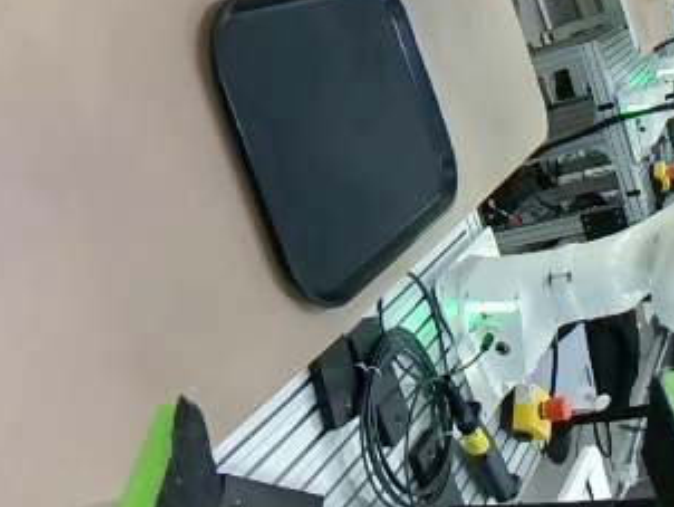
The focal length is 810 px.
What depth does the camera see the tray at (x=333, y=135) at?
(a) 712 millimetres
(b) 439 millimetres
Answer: a
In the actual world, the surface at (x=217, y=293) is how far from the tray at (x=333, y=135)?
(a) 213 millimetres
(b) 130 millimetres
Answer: a
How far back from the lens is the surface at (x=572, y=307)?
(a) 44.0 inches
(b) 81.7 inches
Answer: a
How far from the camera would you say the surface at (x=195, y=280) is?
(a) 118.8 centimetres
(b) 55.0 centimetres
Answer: b
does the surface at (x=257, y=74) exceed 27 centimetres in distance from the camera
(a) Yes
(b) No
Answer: a
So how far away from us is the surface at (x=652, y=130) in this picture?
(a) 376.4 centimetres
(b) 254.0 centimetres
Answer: b
